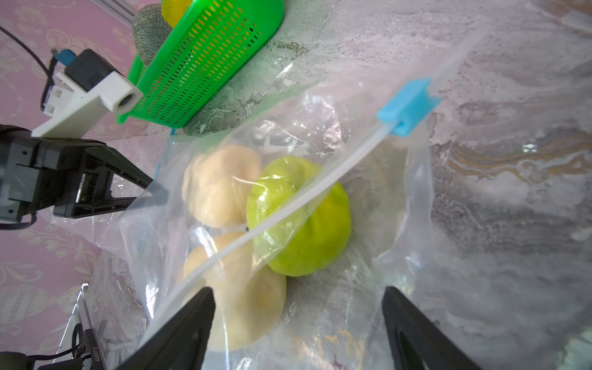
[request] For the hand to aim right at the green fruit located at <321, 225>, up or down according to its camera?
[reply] Up.
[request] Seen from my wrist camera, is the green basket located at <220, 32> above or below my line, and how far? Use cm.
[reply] Up: 12.9 cm.
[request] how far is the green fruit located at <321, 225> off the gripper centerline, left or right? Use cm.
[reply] Right: 1.4 cm.
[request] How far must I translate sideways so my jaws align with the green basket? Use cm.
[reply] Left: 10.2 cm.
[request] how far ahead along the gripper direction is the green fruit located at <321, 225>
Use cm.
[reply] ~3.3 cm.
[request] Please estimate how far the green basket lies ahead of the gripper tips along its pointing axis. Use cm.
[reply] ~26.0 cm.
